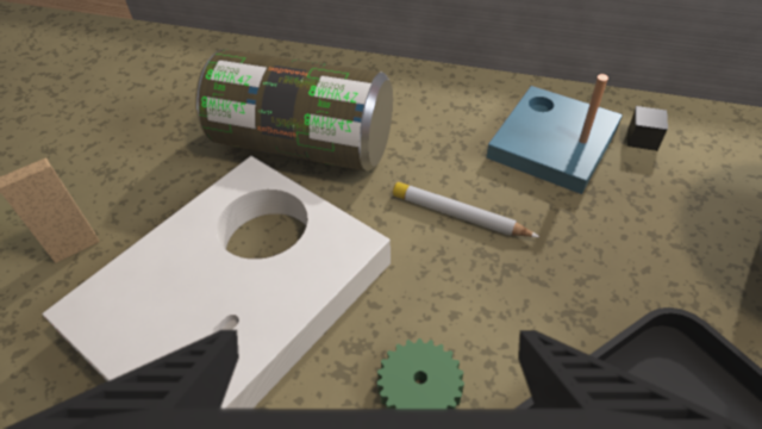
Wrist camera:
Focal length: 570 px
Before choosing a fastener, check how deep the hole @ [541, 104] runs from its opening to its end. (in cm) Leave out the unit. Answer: 0.8
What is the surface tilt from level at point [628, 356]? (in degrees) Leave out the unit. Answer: 0
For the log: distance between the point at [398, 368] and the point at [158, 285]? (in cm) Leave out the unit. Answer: 13.9
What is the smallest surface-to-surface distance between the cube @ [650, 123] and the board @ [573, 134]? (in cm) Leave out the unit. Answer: 0.7
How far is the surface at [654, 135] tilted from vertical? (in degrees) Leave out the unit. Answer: 0
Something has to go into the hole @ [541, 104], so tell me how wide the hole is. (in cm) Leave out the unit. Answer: 1.9
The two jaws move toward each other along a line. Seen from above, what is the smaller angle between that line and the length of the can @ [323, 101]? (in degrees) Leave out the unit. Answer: 16
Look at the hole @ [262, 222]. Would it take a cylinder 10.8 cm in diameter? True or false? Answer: False
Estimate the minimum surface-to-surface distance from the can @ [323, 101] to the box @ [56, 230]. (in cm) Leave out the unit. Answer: 9.1
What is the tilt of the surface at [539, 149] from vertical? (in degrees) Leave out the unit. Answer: 90
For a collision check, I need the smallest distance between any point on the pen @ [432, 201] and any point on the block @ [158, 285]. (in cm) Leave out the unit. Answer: 4.3
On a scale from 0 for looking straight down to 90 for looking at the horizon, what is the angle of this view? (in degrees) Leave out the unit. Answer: 41
